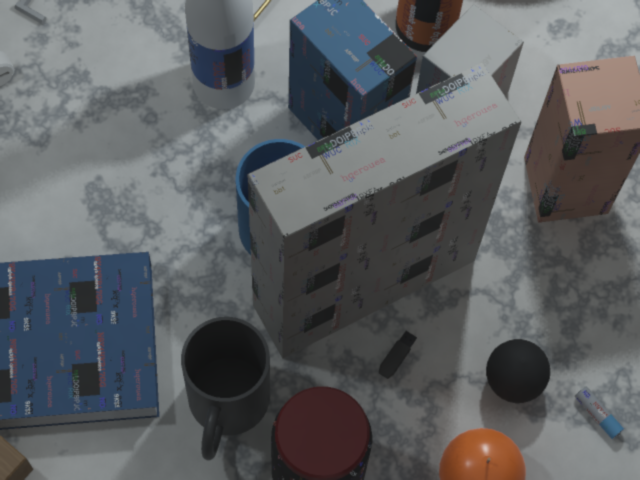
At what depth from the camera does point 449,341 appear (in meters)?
1.358

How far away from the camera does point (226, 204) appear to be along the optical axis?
140.3cm

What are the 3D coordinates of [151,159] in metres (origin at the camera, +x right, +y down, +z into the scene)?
(-0.159, -0.076, 1.418)

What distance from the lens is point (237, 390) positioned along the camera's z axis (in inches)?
52.41

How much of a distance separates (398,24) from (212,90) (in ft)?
0.645

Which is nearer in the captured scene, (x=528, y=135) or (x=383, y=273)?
(x=383, y=273)

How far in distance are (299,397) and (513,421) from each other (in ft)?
0.766

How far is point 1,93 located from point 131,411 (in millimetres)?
348

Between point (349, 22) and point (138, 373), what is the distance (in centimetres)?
35.3

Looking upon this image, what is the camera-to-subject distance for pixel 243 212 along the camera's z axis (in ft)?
4.286

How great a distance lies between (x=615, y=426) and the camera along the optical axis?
1.318 m

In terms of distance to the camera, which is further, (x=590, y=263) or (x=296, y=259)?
(x=590, y=263)

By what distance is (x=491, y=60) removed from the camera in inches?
53.40

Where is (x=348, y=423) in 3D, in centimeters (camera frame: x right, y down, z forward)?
(2.3, 14.5, 119.0)

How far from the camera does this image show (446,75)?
4.438 ft

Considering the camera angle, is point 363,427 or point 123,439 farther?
point 123,439

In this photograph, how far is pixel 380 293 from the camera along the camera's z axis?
132.4 cm
